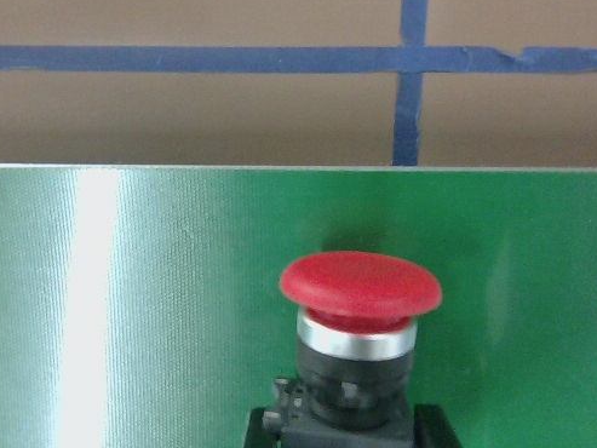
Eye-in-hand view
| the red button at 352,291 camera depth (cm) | 14.0 |
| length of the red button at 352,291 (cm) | 4.2 |
